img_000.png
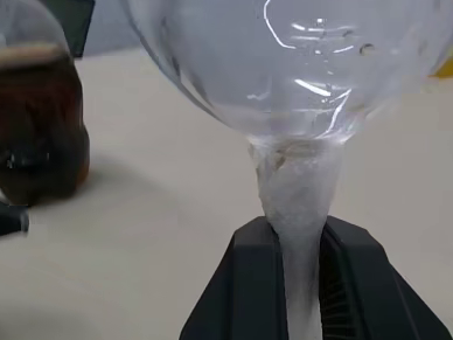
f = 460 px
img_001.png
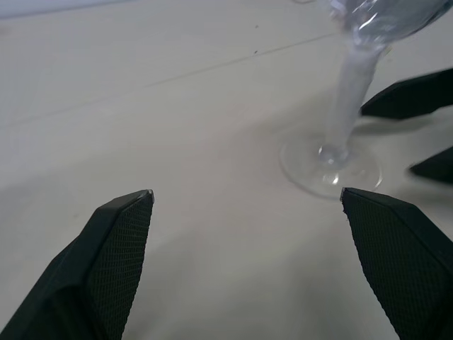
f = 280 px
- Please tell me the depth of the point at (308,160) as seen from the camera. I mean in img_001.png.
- 7.8 inches.
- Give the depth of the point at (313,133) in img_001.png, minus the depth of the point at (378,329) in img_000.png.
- 6.2 inches.
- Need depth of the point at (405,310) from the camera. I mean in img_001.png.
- 2.6 inches.
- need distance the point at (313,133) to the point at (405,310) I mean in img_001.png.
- 6.6 inches.
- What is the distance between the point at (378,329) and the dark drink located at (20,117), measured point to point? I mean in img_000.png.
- 10.3 inches.
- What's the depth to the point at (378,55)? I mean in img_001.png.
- 5.1 inches.
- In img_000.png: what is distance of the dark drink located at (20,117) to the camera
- 10.8 inches.
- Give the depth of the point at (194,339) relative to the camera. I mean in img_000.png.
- 2.5 inches.
